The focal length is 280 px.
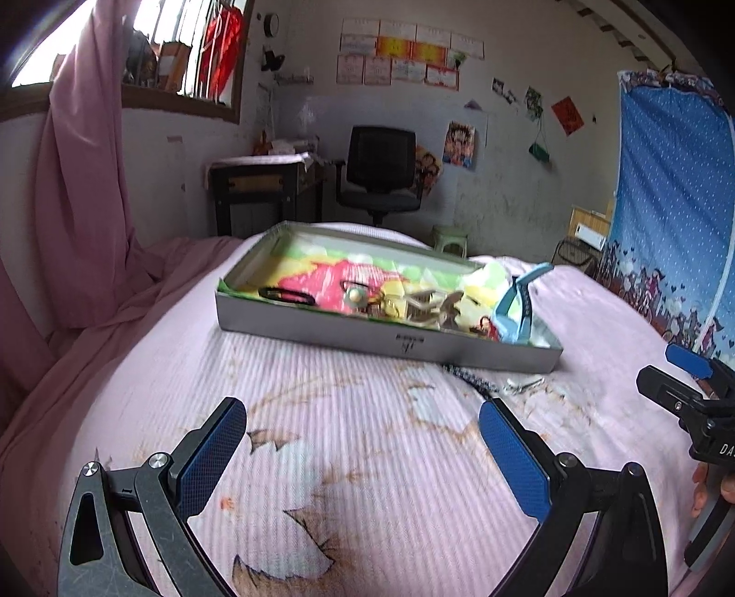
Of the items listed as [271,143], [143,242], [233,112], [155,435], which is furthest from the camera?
[271,143]

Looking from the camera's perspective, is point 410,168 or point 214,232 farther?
point 410,168

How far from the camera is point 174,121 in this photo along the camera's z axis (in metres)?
0.607

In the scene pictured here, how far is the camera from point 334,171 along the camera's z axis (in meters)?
1.633

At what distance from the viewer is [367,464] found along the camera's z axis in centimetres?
13.8

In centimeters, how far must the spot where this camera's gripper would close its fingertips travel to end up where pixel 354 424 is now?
4.2

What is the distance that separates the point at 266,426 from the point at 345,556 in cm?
8.6

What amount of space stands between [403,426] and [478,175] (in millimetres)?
2390

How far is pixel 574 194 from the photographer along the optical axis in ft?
6.439

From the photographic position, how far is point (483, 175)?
1970 millimetres

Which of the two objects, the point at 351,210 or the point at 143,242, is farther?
the point at 351,210

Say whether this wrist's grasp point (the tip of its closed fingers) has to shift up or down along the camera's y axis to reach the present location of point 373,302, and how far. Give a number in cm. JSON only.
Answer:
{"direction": "up", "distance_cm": 5.4}

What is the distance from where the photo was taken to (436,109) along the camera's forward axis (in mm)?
1692

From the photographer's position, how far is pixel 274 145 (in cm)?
139.1

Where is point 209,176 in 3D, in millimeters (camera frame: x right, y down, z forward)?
(-614, -579, 905)

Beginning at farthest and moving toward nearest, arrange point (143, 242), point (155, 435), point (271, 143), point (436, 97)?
point (436, 97), point (271, 143), point (143, 242), point (155, 435)

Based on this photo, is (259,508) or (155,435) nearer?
(259,508)

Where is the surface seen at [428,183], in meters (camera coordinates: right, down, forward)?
(0.523, -1.093, 2.021)

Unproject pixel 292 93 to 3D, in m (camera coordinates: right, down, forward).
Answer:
(-0.536, -1.723, 1.584)

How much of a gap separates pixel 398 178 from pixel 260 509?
2.000 m

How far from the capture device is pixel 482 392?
221mm

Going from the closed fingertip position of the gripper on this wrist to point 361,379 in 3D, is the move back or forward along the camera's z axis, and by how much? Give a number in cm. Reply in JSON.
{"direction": "forward", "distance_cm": 7.2}

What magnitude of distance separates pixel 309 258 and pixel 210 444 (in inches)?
13.25

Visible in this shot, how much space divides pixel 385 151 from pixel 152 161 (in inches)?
60.18

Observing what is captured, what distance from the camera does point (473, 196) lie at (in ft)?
6.807

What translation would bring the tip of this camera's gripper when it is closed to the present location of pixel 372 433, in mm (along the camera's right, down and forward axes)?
(6, 32, 28)

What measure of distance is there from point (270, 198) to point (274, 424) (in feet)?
3.477
